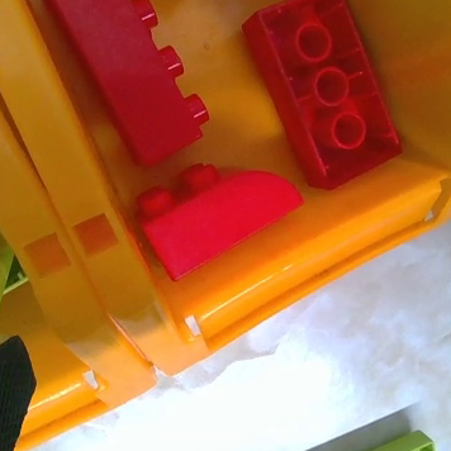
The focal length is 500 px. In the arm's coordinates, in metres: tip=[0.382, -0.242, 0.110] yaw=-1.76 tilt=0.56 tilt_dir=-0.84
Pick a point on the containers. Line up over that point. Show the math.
Containers: pixel (430, 198)
Spot straight below the gripper: (210, 300)
Offset right in the picture ~ 0.074 m
Offset up in the picture ~ 0.028 m
Picture right, in the arm's axes = (cos(yaw), sin(yaw)) = (cos(-1.76), sin(-1.76)) = (-0.188, -0.982)
Picture up, in the arm's axes = (-sin(yaw), cos(yaw)) = (0.982, -0.188)
Move = offset right * picture right + offset up * picture up = 0.074 * (-0.188, -0.982) + 0.028 * (0.982, -0.188) = (0.014, -0.078) m
Target = tip + move = (0.382, -0.242) + (0.014, -0.078) = (0.396, -0.320) m
Distance to move = sqrt(0.014**2 + (-0.078)**2) = 0.079 m
Lined up already (within 0.02 m)? 0.079 >= 0.02, so no
